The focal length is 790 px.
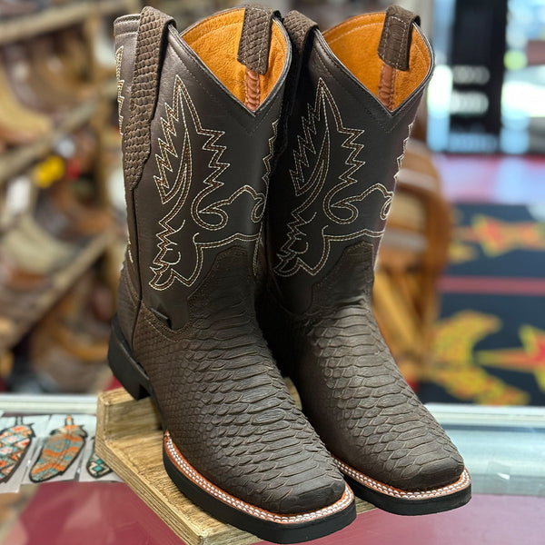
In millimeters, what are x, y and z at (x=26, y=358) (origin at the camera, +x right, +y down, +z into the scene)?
(-657, 230, 2115)

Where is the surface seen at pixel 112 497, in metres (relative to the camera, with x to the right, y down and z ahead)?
(-0.18, 0.26, 0.91)

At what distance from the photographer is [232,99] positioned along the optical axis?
2.36ft

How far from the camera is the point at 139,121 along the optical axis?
0.79 m

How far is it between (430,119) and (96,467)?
5002 millimetres

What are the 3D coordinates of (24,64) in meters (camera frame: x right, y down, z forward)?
(-0.73, -0.61, 2.32)

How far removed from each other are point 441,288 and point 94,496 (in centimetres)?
253

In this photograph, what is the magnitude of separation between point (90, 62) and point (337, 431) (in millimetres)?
1865

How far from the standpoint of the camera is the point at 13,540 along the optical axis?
0.83 metres

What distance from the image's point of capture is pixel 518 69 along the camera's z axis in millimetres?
5367

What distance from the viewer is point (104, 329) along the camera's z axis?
2.40 meters

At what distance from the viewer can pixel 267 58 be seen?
79cm

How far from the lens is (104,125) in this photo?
96.9 inches

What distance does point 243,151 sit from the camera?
29.5 inches

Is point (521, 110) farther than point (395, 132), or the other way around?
point (521, 110)

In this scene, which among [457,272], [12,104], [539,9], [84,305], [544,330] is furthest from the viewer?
[539,9]

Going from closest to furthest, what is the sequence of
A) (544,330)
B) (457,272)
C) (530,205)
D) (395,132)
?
(395,132), (544,330), (457,272), (530,205)

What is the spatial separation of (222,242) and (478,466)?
452 mm

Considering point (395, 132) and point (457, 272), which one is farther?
point (457, 272)

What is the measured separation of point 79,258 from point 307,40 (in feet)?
4.94

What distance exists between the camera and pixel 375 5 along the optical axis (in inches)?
164

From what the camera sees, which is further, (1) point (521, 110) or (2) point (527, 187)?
(1) point (521, 110)

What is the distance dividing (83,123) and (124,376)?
5.10 ft
